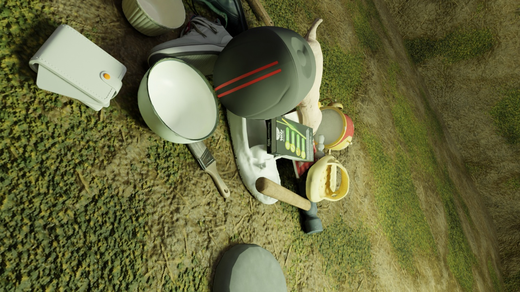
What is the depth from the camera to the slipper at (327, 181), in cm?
91.6
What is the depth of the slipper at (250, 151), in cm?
81.1
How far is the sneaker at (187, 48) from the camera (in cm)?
75.1
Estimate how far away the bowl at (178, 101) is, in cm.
65.4
